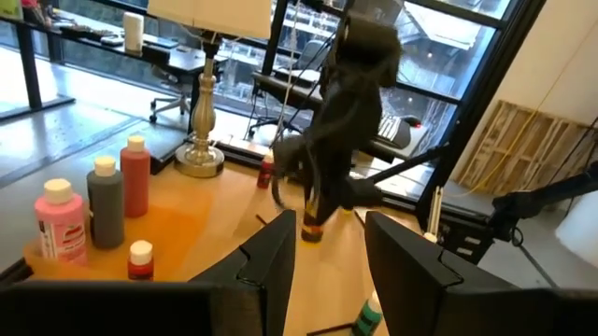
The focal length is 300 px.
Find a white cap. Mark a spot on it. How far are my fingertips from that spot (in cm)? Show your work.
Where the fingertips would meet: at (329, 223), depth ≈ 11.0 cm
White cap: at (57, 187), depth ≈ 38.3 cm
Forward = object depth − fingertip depth = 38.3 − 11.0 = 27.3 cm
Right of the fingertips ≈ -32.3 cm
Down from the fingertips ≈ 0.2 cm
Distance = √(forward² + right² + down²) = √(27.3² + (-32.3)² + 0.2²) = 42.3 cm
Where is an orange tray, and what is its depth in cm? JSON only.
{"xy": [169, 229], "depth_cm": 59.7}
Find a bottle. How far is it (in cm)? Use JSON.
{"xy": [105, 177], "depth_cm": 45.9}
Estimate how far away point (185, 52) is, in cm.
227.9
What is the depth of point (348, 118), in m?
0.310
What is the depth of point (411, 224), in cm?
85.2
